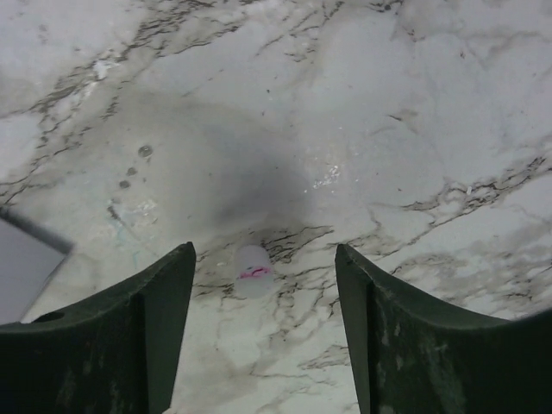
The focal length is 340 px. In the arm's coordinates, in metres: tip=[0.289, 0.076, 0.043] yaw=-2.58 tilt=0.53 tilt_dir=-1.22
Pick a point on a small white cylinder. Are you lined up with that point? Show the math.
Small white cylinder: at (254, 282)
Going straight down, the gripper lands at: (260, 226)
Offset right in the image ≈ -0.005 m
Offset up in the image ≈ -0.022 m
Image right, in the arm's axes = (cos(yaw), sin(yaw)) = (cos(-2.58), sin(-2.58)) = (-0.846, -0.533)
Image up, in the arm's axes = (-sin(yaw), cos(yaw)) = (0.533, -0.846)
Move = offset right * image right + offset up * image up = -0.005 * (-0.846, -0.533) + (-0.022) * (0.533, -0.846) = (-0.007, 0.021) m
Target = tip + move = (0.289, 0.076) + (-0.007, 0.021) = (0.282, 0.097) m
Length of the move = sqrt((-0.007)^2 + 0.021^2) = 0.022 m
Lined up (within 0.02 m)? 0.022 >= 0.02, so no
